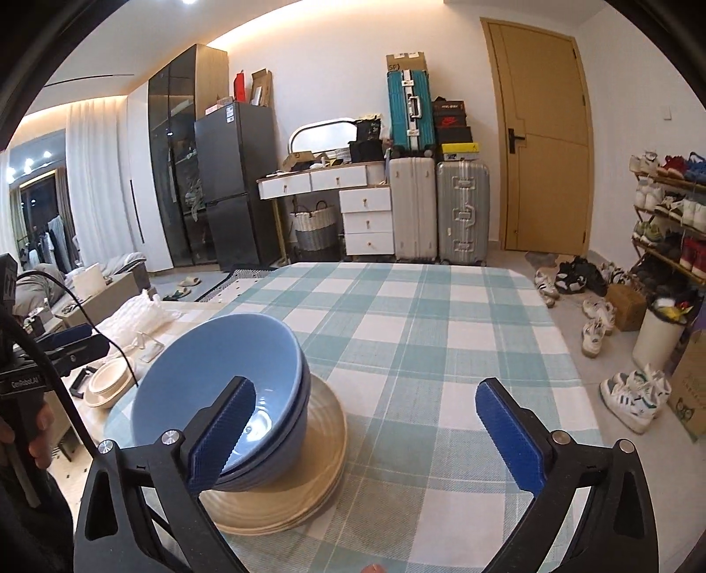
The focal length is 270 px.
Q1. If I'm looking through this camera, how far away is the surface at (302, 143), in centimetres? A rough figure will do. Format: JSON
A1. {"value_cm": 216}

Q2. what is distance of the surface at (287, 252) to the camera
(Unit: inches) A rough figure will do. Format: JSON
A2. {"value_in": 98}

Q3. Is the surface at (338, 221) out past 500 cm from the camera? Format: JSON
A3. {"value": false}

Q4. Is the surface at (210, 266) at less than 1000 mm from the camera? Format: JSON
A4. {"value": false}

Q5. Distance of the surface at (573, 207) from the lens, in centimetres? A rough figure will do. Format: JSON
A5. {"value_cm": 189}

